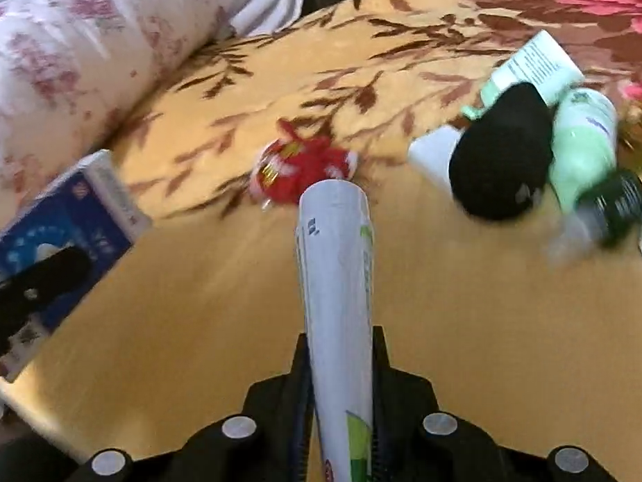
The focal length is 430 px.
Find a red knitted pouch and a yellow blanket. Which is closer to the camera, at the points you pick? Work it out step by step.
Red knitted pouch: at (300, 170), depth ≈ 27.4 cm
Yellow blanket: at (546, 351), depth ≈ 15.0 cm
Depths: 15.0 < 27.4
Answer: yellow blanket
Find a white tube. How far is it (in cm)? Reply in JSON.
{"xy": [338, 288], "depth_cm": 10.6}
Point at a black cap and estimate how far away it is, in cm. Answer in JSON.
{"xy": [504, 163], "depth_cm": 21.0}
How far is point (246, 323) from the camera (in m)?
0.20
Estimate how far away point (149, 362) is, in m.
0.20
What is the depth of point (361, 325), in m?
0.10
